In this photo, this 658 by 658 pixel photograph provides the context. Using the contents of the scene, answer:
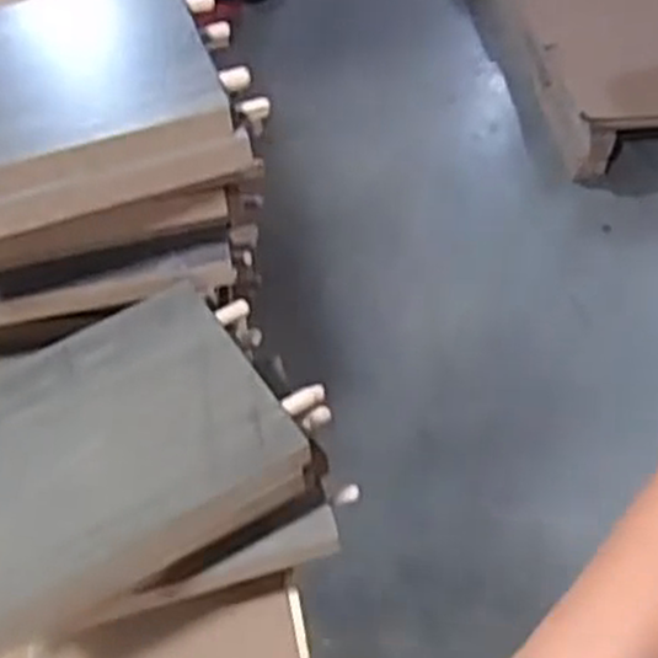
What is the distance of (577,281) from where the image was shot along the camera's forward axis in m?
1.873

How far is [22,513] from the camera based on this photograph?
1.332 ft

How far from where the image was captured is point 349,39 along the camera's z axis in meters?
2.297

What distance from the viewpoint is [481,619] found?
1269 mm

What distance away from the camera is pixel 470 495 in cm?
149.0

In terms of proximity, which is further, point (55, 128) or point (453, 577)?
point (453, 577)

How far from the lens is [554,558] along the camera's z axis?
1386 millimetres

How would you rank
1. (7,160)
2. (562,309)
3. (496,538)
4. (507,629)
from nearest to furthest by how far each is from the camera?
1. (7,160)
2. (507,629)
3. (496,538)
4. (562,309)

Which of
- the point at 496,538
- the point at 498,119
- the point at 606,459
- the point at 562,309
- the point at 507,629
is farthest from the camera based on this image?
the point at 498,119

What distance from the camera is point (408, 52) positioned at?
7.582 feet

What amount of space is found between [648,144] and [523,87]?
508mm

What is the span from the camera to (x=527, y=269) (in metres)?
1.877

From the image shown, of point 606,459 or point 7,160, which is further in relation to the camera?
point 606,459

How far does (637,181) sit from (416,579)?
1.045 metres

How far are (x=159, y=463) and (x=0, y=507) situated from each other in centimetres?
6.9

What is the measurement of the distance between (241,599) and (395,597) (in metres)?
0.825

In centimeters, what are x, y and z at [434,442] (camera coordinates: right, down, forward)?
(17.2, 18.5, 158.7)

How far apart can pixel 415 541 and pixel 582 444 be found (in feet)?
1.241

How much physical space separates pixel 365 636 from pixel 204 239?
84.4 centimetres

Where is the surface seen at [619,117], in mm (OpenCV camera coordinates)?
(572, -414, 1992)

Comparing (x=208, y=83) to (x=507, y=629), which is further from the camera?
(x=507, y=629)

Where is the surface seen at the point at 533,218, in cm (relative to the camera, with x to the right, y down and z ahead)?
(39.8, -21.4, 194.8)

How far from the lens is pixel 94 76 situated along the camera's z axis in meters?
0.444
